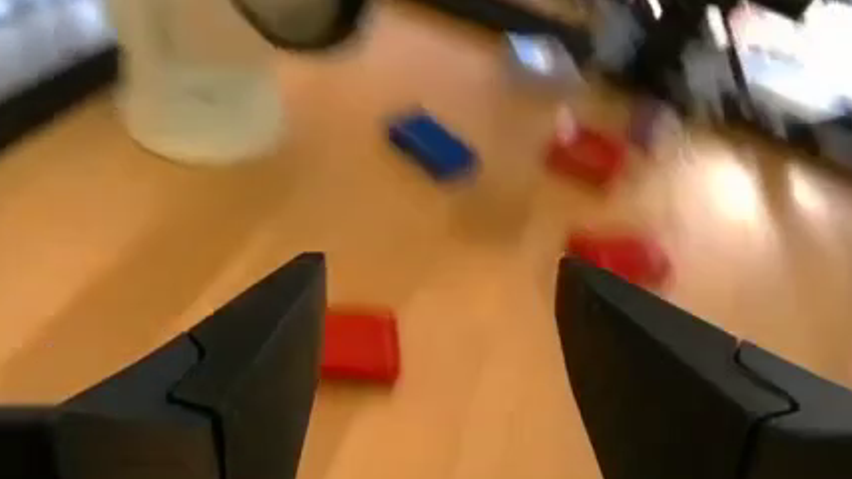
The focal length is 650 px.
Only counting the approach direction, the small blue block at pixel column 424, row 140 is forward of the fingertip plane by 12.9 inches.
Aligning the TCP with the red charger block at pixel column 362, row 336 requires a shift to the left.
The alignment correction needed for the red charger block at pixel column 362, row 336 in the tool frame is 0.7 inches left and 4.8 inches down.
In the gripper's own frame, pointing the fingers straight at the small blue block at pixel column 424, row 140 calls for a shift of 0.8 inches right and 3.0 inches down.
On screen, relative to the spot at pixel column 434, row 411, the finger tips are higher.
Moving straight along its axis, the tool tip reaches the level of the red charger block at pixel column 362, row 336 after 6.4 inches.
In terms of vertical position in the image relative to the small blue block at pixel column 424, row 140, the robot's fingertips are further down.
